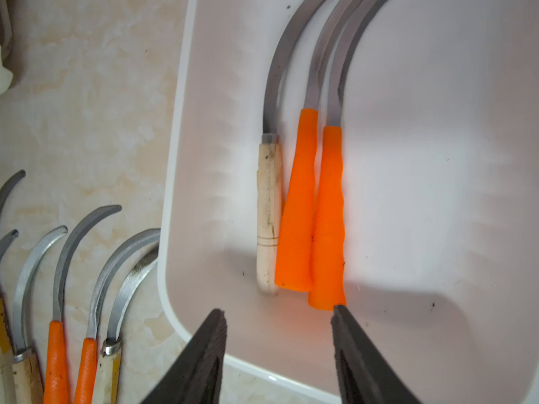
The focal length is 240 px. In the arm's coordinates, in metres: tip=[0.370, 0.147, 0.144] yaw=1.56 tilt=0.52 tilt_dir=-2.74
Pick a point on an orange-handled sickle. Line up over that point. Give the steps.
Orange-handled sickle: at (293, 260)
Going straight down, the gripper lands at: (309, 257)
Error right in the picture ≈ -0.013 m
Error up in the picture ≈ -0.003 m
Picture right, in the arm's axes = (cos(yaw), sin(yaw)) = (cos(1.56), sin(1.56)) = (0.011, 1.000)
Picture up, in the arm's axes = (-sin(yaw), cos(yaw)) = (-1.000, 0.011)
Move = error right × picture right + error up × picture up = -0.013 × (0.011, 1.000) + (-0.003) × (-1.000, 0.011) = (0.003, -0.013) m
Goal = tip + move = (0.370, 0.147) + (0.003, -0.013) = (0.373, 0.134) m
Distance to move = √(0.003² + (-0.013)²) = 0.013 m
Lined up before the move (within 0.02 m)? 0.013 < 0.02, so yes
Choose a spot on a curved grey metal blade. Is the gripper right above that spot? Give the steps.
Curved grey metal blade: at (106, 210)
Going straight down, the gripper lands at: (309, 257)
Error right in the picture ≈ -0.238 m
Error up in the picture ≈ 0.027 m
Picture right, in the arm's axes = (cos(yaw), sin(yaw)) = (cos(1.56), sin(1.56)) = (0.011, 1.000)
Picture up, in the arm's axes = (-sin(yaw), cos(yaw)) = (-1.000, 0.011)
Move = error right × picture right + error up × picture up = -0.238 × (0.011, 1.000) + 0.027 × (-1.000, 0.011) = (-0.030, -0.238) m
Goal = tip + move = (0.370, 0.147) + (-0.030, -0.238) = (0.340, -0.091) m
Distance to move = √((-0.030)² + (-0.238)²) = 0.240 m
Lined up (within 0.02 m)? 0.240 ≥ 0.02, so no
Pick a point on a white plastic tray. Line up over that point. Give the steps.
White plastic tray: at (484, 110)
Going straight down, the gripper lands at: (309, 257)
Error right in the picture ≈ 0.134 m
Error up in the picture ≈ 0.109 m
Picture right, in the arm's axes = (cos(yaw), sin(yaw)) = (cos(1.56), sin(1.56)) = (0.011, 1.000)
Picture up, in the arm's axes = (-sin(yaw), cos(yaw)) = (-1.000, 0.011)
Move = error right × picture right + error up × picture up = 0.134 × (0.011, 1.000) + 0.109 × (-1.000, 0.011) = (-0.108, 0.135) m
Goal = tip + move = (0.370, 0.147) + (-0.108, 0.135) = (0.262, 0.282) m
Distance to move = √((-0.108)² + 0.135²) = 0.173 m
Lined up before the move (within 0.02 m)? 0.173 ≥ 0.02, so no
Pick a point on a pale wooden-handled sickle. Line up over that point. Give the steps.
Pale wooden-handled sickle: at (111, 350)
Going straight down, the gripper lands at: (309, 257)
Error right in the picture ≈ -0.226 m
Error up in the picture ≈ -0.119 m
Picture right, in the arm's axes = (cos(yaw), sin(yaw)) = (cos(1.56), sin(1.56)) = (0.011, 1.000)
Picture up, in the arm's axes = (-sin(yaw), cos(yaw)) = (-1.000, 0.011)
Move = error right × picture right + error up × picture up = -0.226 × (0.011, 1.000) + (-0.119) × (-1.000, 0.011) = (0.117, -0.227) m
Goal = tip + move = (0.370, 0.147) + (0.117, -0.227) = (0.487, -0.080) m
Distance to move = √(0.117² + (-0.227)²) = 0.255 m
Lined up before the move (within 0.02 m)? 0.255 ≥ 0.02, so no
